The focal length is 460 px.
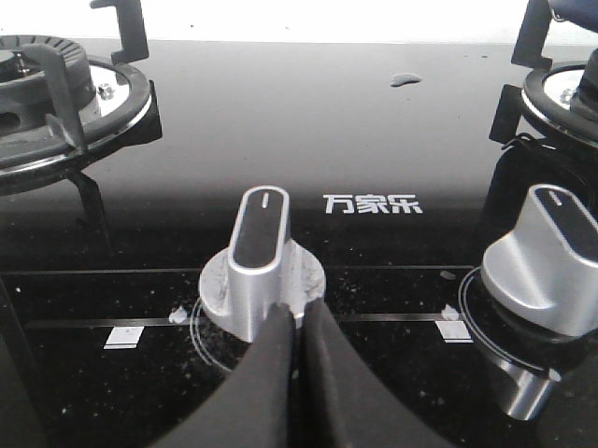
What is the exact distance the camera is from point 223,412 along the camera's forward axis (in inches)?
2.46

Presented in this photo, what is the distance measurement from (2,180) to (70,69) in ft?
0.268

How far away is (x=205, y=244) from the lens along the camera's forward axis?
0.207 m

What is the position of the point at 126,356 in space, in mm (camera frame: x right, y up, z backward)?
(-59, -51, -158)

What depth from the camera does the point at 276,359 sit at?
78 millimetres

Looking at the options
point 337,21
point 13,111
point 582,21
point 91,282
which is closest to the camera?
point 91,282

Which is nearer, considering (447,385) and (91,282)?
(447,385)

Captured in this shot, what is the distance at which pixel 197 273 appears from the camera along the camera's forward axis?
0.628ft

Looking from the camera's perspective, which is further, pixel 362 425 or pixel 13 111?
pixel 13 111

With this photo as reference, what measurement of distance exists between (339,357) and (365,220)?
15.0cm

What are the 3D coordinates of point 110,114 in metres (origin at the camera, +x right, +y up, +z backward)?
(-0.119, 0.058, -0.292)

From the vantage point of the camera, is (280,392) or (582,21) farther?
(582,21)

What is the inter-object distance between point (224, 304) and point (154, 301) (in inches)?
1.73

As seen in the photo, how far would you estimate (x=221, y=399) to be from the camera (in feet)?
0.215

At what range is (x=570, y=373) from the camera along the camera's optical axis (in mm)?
156

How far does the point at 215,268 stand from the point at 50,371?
6.2 centimetres

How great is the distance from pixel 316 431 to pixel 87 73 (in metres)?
0.295

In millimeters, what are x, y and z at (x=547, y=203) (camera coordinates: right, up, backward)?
(85, 1, -160)

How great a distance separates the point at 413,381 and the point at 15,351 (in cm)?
13.5

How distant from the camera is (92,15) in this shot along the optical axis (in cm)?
53.0

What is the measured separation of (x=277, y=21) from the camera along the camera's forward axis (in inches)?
21.18

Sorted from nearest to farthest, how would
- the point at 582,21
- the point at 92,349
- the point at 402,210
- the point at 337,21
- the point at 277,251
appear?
the point at 277,251 < the point at 92,349 < the point at 402,210 < the point at 582,21 < the point at 337,21

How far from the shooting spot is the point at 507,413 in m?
0.143
